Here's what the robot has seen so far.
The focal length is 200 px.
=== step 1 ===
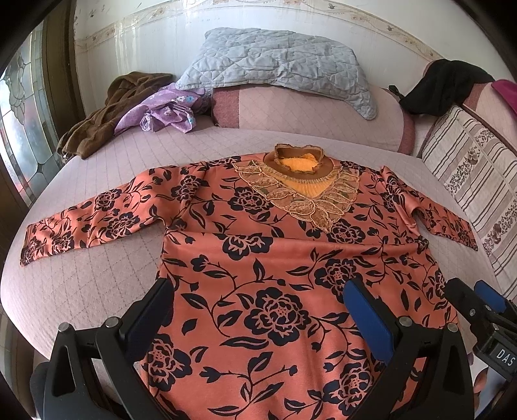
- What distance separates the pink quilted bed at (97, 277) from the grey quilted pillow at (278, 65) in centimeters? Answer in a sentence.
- The segment joining the pink quilted bed at (97, 277) and the grey quilted pillow at (278, 65) has a length of 66 centimetres.
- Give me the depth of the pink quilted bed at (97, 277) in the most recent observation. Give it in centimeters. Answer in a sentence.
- Relative to the camera, the pink quilted bed at (97, 277) in the most recent observation sits at a depth of 23 centimetres.
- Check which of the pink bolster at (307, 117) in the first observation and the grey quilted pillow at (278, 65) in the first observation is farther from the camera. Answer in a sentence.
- Seen from the camera, of the pink bolster at (307, 117) in the first observation and the grey quilted pillow at (278, 65) in the first observation the further one is the pink bolster.
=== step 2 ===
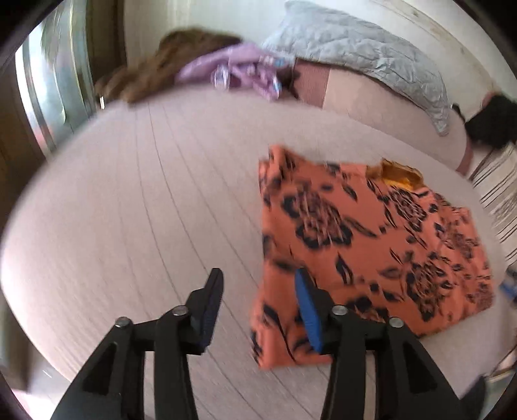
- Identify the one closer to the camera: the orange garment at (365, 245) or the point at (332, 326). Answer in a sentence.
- Of the orange garment at (365, 245) and the point at (332, 326), the lower depth value goes to the point at (332, 326).
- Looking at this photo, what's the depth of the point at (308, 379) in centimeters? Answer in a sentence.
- From the viewpoint of this photo, the point at (308, 379) is 14 centimetres away.
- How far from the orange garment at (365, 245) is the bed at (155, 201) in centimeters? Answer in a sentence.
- The segment joining the bed at (155, 201) and the orange garment at (365, 245) has a length of 26 centimetres.
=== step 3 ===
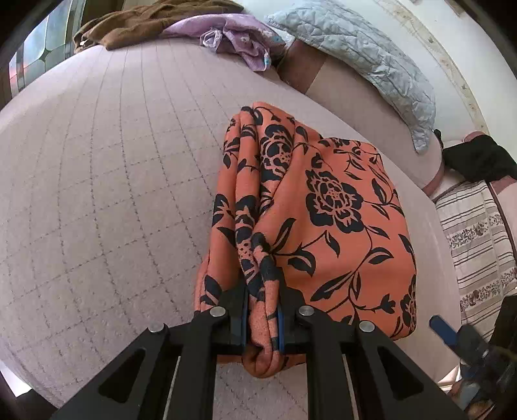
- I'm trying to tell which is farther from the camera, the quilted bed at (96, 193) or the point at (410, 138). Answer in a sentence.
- Depth comparison of the quilted bed at (96, 193) and the point at (410, 138): the farther is the point at (410, 138).
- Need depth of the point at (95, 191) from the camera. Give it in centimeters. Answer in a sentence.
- Relative to the camera, the point at (95, 191) sits at a depth of 13 centimetres.
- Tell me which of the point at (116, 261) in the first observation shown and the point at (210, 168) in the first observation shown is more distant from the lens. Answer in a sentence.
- Of the point at (116, 261) in the first observation shown and the point at (210, 168) in the first observation shown, the one sitting further away is the point at (210, 168) in the first observation shown.
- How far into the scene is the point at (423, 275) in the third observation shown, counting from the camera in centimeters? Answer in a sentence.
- The point at (423, 275) in the third observation shown sits 31 centimetres from the camera.
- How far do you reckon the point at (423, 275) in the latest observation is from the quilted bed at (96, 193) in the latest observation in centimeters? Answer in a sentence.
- The quilted bed at (96, 193) in the latest observation lies at a distance from the point at (423, 275) in the latest observation of about 55 centimetres.
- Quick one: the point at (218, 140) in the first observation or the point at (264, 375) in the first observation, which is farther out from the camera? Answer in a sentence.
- Of the pair the point at (264, 375) in the first observation and the point at (218, 140) in the first observation, the one farther out is the point at (218, 140) in the first observation.
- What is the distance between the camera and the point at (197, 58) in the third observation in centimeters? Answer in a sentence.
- The depth of the point at (197, 58) in the third observation is 31 centimetres.
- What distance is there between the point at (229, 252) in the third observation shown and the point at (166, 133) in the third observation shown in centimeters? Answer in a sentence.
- distance from the point at (229, 252) in the third observation shown to the point at (166, 133) in the third observation shown is roughly 16 centimetres
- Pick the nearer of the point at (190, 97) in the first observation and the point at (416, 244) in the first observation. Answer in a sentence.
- Looking at the point at (190, 97) in the first observation and the point at (416, 244) in the first observation, what sits nearer the lens is the point at (416, 244) in the first observation.
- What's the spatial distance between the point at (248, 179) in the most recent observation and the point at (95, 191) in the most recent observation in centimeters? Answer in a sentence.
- Taking depth into account, the point at (248, 179) in the most recent observation and the point at (95, 191) in the most recent observation are 13 centimetres apart.
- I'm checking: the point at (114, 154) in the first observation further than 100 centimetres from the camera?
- no
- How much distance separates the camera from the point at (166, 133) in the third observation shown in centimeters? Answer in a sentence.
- The point at (166, 133) in the third observation shown is at a depth of 19 centimetres.
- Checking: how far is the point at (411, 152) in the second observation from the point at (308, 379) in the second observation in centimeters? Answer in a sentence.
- The point at (411, 152) in the second observation and the point at (308, 379) in the second observation are 64 centimetres apart.
